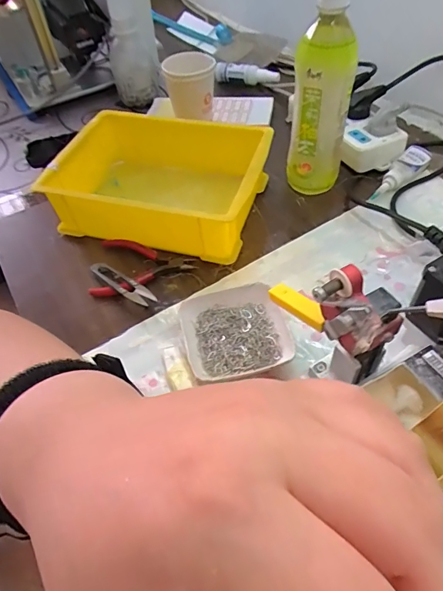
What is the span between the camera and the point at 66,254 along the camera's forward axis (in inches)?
20.22

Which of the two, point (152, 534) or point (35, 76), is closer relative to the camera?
point (152, 534)

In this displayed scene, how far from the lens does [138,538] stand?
8.5 centimetres

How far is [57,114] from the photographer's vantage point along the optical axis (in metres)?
0.723

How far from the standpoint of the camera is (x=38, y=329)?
268 mm

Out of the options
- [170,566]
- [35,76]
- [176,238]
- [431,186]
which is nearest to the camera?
[170,566]

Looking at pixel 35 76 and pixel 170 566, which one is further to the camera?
pixel 35 76

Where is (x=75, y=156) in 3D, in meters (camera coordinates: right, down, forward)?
(-0.185, -0.176, 0.528)

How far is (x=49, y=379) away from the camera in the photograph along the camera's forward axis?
16.9cm

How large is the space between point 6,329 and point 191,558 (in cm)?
22.3

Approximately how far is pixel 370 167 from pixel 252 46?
0.408 m

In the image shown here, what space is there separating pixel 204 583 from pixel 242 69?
802 millimetres

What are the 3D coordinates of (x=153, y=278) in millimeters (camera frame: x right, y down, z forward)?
(-77, -19, 466)

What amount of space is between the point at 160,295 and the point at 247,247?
0.117m

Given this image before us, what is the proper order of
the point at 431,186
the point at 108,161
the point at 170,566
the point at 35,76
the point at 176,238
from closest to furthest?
1. the point at 170,566
2. the point at 176,238
3. the point at 431,186
4. the point at 108,161
5. the point at 35,76

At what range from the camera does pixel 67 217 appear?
19.88 inches

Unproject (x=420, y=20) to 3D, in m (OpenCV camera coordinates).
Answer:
(0.300, -0.414, 0.628)

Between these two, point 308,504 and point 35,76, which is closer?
point 308,504

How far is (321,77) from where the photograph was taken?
429mm

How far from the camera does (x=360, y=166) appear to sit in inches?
21.37

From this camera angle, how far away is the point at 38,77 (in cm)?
77.2

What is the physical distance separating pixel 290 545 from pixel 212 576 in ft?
0.051

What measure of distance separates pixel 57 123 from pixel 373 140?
527mm
